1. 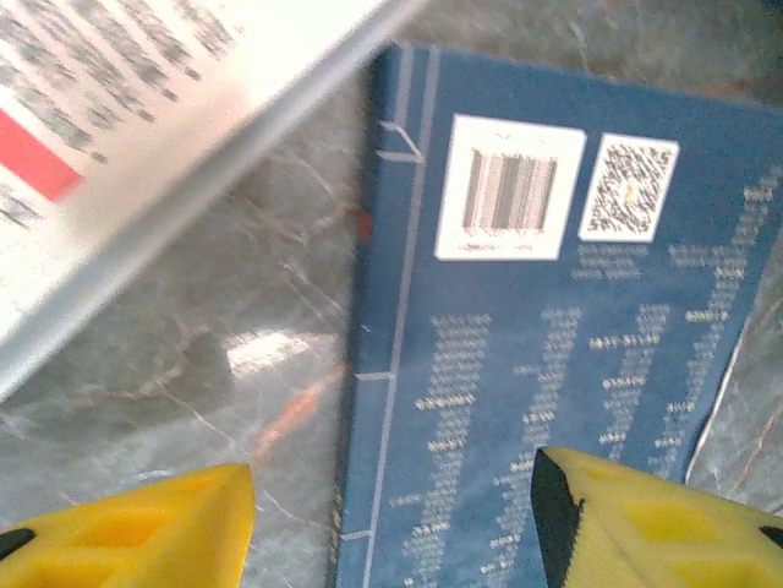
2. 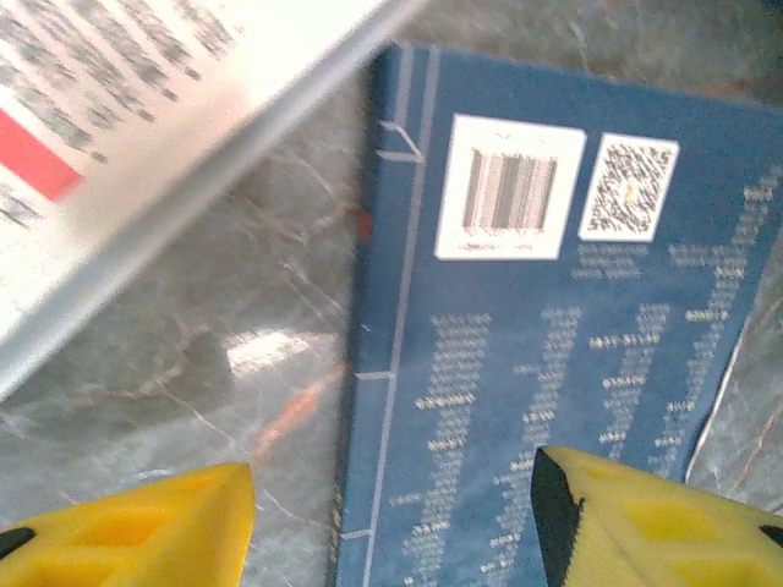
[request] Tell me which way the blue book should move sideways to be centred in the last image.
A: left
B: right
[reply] A
